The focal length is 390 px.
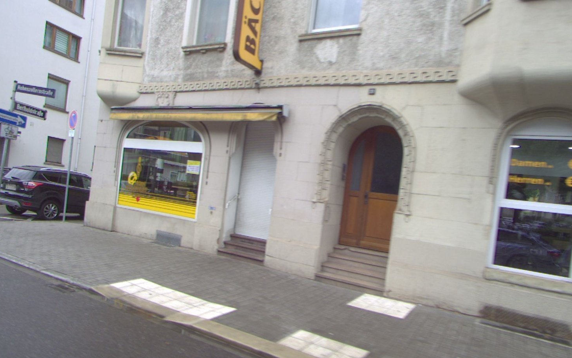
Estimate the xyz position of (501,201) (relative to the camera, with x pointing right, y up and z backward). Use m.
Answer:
(3.43, -0.35, -6.08)

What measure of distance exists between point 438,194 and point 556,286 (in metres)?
2.08

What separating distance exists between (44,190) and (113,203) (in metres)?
3.76

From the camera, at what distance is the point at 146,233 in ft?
32.6

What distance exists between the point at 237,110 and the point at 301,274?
11.6ft

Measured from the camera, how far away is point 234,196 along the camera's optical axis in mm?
8997

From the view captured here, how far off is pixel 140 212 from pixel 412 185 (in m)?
6.95

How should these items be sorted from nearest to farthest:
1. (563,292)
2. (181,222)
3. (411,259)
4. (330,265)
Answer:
(563,292)
(411,259)
(330,265)
(181,222)

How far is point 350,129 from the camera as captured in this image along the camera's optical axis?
760 centimetres

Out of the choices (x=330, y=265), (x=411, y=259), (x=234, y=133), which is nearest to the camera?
(x=411, y=259)

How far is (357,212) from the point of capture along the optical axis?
8037 millimetres

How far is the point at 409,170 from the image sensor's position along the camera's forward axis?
21.9 feet

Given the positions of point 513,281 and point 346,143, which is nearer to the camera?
point 513,281

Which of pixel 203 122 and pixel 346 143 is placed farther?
pixel 203 122

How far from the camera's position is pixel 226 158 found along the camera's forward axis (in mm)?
8765

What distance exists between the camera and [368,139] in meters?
8.05

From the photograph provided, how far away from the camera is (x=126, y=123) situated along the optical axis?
10692 mm

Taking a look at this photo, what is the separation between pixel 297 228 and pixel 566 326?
4.58 meters

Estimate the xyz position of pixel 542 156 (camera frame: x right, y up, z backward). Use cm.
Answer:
(645, 54, -966)

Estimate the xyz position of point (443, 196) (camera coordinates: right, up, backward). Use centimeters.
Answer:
(261, -28, -634)

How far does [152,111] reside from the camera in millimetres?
9721

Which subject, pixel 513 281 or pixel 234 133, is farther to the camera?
pixel 234 133

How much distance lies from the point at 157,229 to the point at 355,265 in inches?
202
